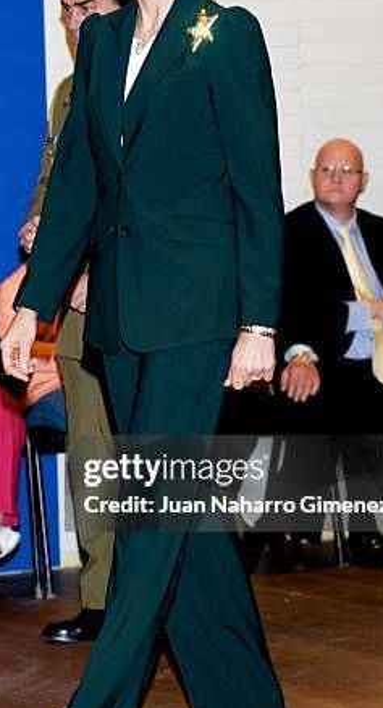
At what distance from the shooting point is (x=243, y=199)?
10.3 feet

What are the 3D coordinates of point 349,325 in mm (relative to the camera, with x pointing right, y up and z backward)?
(540, 96, -6180)

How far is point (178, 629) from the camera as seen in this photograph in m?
3.29

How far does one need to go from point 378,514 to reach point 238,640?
3497mm

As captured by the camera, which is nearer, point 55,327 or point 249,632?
point 249,632

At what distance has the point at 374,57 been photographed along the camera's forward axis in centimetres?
697

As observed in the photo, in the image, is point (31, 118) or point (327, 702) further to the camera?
point (31, 118)

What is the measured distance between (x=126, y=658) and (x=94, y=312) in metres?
0.62

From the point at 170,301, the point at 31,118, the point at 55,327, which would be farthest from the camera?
the point at 31,118

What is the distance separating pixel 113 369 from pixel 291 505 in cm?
328

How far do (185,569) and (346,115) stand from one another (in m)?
3.92

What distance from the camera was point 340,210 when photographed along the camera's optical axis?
6.39 metres

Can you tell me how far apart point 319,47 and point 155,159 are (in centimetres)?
386

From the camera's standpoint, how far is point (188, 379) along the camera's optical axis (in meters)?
3.14

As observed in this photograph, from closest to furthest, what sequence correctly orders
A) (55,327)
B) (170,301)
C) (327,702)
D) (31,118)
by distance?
1. (170,301)
2. (327,702)
3. (55,327)
4. (31,118)

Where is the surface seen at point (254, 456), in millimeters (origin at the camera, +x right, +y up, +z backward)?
(233, -380, -6730)

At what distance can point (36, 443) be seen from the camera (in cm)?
576

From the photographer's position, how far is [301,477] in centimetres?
627

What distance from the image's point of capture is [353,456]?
6.18 meters

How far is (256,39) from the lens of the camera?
3177mm

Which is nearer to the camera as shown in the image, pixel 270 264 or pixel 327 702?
pixel 270 264

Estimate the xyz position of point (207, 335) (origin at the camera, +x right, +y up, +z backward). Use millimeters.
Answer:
(28, 32, -3133)

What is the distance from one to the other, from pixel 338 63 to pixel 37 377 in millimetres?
1979
